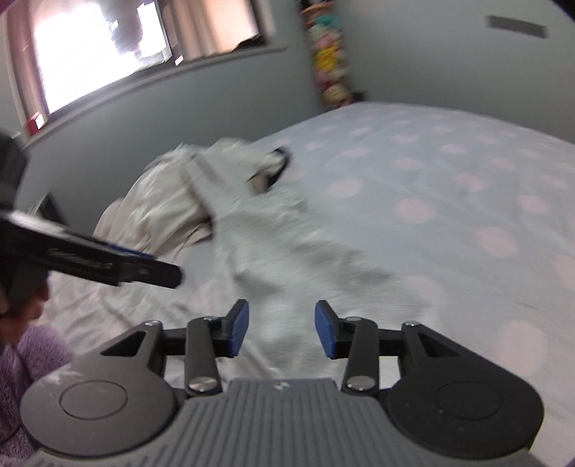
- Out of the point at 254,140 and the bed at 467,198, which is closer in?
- the bed at 467,198
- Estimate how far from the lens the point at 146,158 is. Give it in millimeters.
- 1325 millimeters
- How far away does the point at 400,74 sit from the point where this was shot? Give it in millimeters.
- 1464 millimeters
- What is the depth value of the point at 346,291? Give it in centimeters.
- 30.2 centimeters
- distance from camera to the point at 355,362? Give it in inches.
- 2.5 inches
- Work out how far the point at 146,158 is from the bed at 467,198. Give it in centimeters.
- 150.5 centimeters
